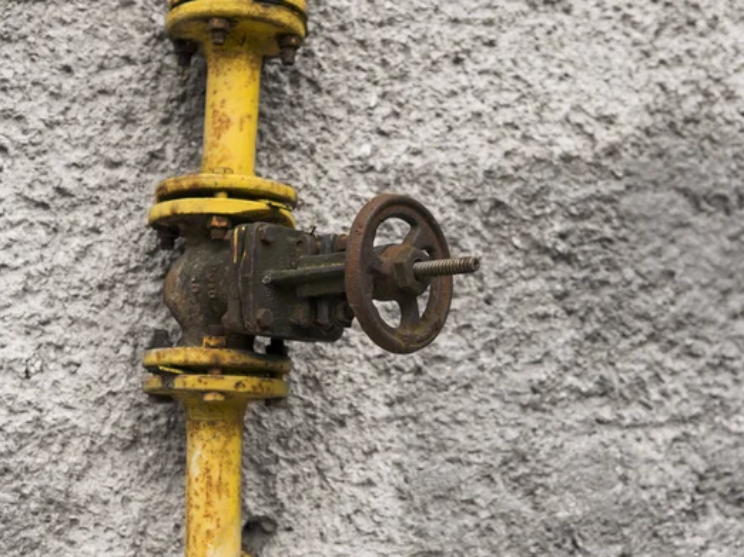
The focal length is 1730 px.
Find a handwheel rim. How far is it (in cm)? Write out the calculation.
Position in the image: (368, 268)
Opposite edges: (386, 194), (406, 352)
Apparent span = √((406 - 386)² + (352 - 194)²) = 159 px
Physical span ≈ 16.0 cm
Depth = focal length · physical span / apparent span = 1730 · 16.0 / 159 = 174.1 cm
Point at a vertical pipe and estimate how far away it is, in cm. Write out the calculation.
Position in the image: (231, 108)
Opposite edges: (228, 173), (234, 37)
Apparent span = √((234 - 228)² + (173 - 37)²) = 136 px
Physical span ≈ 14.9 cm
Depth = focal length · physical span / apparent span = 1730 · 14.9 / 136 = 189.5 cm
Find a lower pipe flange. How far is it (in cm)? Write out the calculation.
Position in the image: (215, 375)
Opposite edges: (143, 365), (284, 378)
Apparent span = √((284 - 143)² + (378 - 365)²) = 142 px
Physical span ≈ 15.0 cm
Depth = focal length · physical span / apparent span = 1730 · 15.0 / 142 = 182.7 cm
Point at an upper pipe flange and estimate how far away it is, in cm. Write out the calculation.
Position in the image: (221, 200)
Opposite edges: (156, 201), (295, 198)
Apparent span = √((295 - 156)² + (201 - 198)²) = 139 px
Physical span ≈ 14.9 cm
Depth = focal length · physical span / apparent span = 1730 · 14.9 / 139 = 185.4 cm
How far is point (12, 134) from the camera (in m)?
1.91
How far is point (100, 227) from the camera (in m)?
1.93
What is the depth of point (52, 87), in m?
1.93
